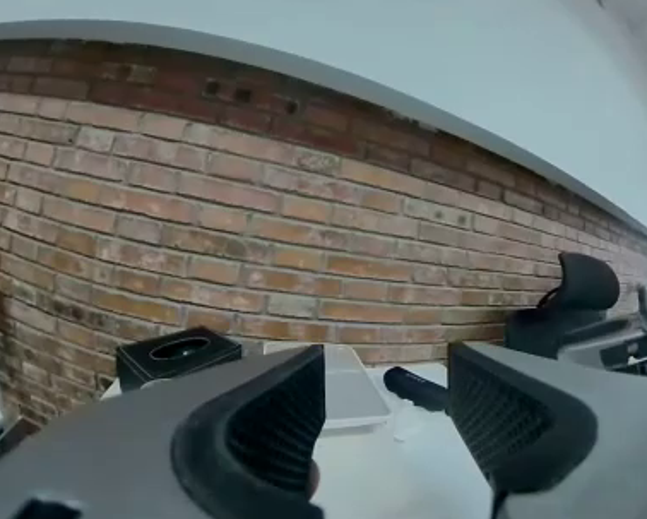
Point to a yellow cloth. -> There isn't a yellow cloth in this view.
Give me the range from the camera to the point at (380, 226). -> 628 millimeters.
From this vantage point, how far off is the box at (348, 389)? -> 445 millimeters.
